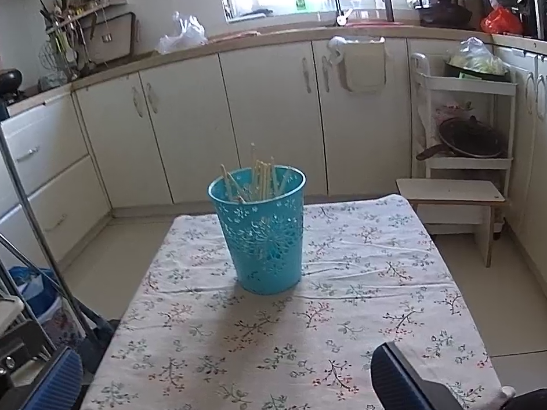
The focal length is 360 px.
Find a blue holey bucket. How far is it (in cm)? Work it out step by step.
Location: (261, 232)
Opposite edges: (225, 239), (303, 224)
Size in pixels = √((303 − 225)² + (239 − 224)²) = 79 px
Physical size ≈ 10.9 cm
Depth = focal length × physical size / size in pixels = 360 × 10.9 / 79 = 49.7 cm
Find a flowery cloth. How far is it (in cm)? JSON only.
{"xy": [219, 373], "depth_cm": 41.8}
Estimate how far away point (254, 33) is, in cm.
127.2
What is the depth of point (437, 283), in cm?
46.2
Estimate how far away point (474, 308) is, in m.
0.90
